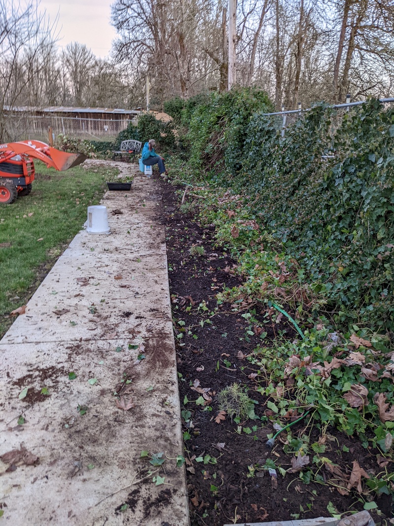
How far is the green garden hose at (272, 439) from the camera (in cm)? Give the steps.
Edges: (268, 446), (308, 410)
Actual size ~ 36.2 cm
Size in pixels = sqrt((308 - 268)**2 + (446 - 410)**2) = 54 px
Focal length ~ 370 px
Depth = focal length * actual size / size in pixels = 370 * 36.2 / 54 = 248.0 cm
